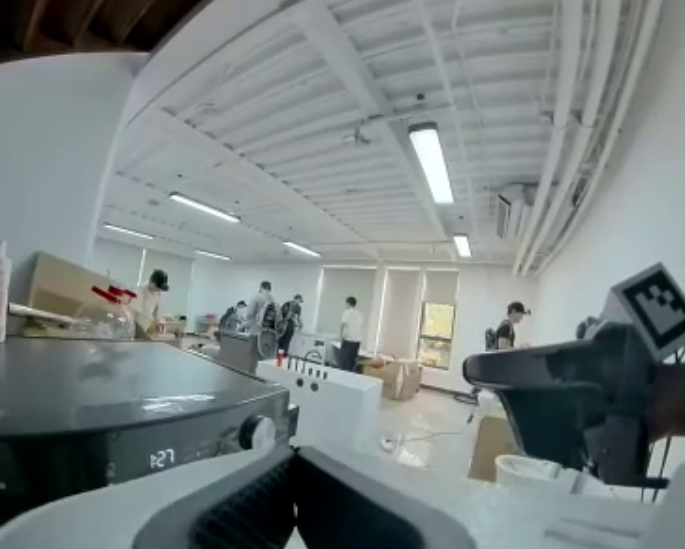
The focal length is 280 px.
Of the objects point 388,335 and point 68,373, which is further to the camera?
point 388,335

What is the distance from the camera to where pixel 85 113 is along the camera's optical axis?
112.0 centimetres

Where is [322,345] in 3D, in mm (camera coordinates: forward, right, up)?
(4538, -309, -1153)

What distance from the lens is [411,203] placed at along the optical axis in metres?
3.720

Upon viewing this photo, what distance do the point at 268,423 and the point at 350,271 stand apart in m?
4.462

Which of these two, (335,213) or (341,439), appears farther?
(335,213)

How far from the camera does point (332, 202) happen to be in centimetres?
398.6

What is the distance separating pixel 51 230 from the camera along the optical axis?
103.3 cm

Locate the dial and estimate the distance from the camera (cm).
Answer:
[256,433], 40.3 cm

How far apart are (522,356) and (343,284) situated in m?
4.653

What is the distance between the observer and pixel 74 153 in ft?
3.622

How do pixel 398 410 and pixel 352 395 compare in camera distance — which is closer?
pixel 352 395

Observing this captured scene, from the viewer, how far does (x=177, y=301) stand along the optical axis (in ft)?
15.252

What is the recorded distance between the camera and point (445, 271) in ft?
15.681

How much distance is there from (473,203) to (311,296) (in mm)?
2762

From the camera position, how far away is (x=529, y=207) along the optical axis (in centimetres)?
276.0

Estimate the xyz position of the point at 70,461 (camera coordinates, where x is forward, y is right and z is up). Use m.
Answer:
(0.166, -0.265, -0.182)

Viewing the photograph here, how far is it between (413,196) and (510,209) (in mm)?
1142
